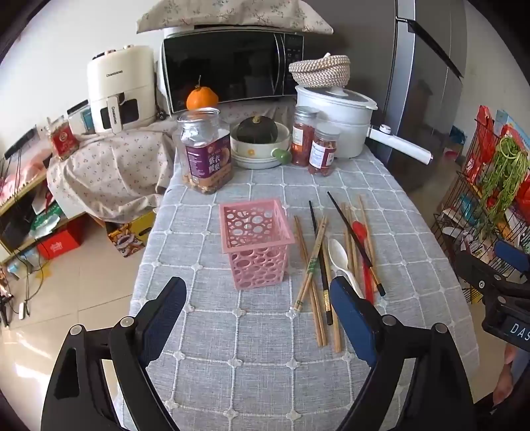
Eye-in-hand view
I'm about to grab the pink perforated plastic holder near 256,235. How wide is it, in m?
0.078 metres.
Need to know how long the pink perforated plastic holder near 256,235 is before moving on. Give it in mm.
119 millimetres.
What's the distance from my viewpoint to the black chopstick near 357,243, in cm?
32.6 centimetres.
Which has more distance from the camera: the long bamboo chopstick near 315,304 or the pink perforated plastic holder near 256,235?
The pink perforated plastic holder.
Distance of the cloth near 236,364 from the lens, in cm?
20.7 centimetres.
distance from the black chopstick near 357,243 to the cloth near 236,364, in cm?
27.2 centimetres.
